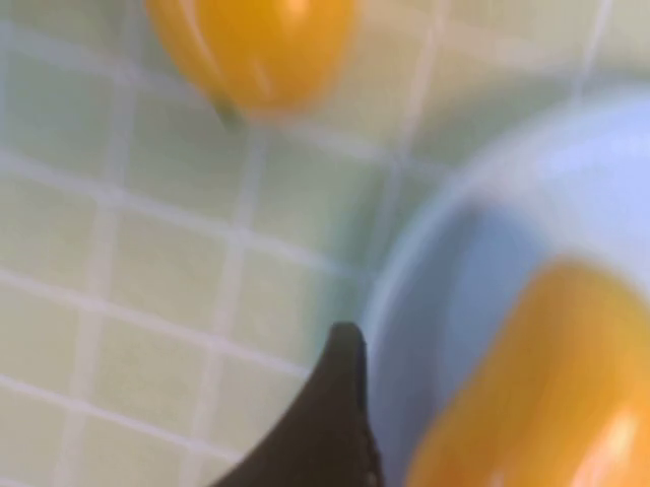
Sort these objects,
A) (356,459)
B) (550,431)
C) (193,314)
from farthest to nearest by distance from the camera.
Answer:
(193,314) → (550,431) → (356,459)

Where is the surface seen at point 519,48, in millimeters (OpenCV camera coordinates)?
(67, -71, 212)

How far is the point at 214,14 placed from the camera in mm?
172

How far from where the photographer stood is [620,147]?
0.679 ft

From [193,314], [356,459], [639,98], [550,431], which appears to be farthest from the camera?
[193,314]

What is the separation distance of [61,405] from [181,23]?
16.6 cm

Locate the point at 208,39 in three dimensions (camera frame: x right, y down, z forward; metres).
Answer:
(-0.032, -0.061, 0.174)

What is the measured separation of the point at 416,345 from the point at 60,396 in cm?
14.9

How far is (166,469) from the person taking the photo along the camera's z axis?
0.838 feet

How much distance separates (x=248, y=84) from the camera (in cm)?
17.8

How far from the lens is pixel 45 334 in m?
0.25

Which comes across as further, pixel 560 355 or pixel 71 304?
pixel 71 304

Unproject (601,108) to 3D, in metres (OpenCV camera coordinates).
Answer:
(0.092, -0.049, 0.205)

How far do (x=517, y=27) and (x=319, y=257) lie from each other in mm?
105

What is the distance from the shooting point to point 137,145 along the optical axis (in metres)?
0.24

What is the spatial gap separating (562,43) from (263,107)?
105 mm

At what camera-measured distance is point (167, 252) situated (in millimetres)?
239

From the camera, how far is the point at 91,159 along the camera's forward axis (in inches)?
9.62

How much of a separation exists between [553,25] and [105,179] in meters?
0.17

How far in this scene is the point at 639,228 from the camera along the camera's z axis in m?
0.21

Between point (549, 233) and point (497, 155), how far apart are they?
32 mm

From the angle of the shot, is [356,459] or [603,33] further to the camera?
[603,33]

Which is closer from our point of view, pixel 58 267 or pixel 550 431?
pixel 550 431
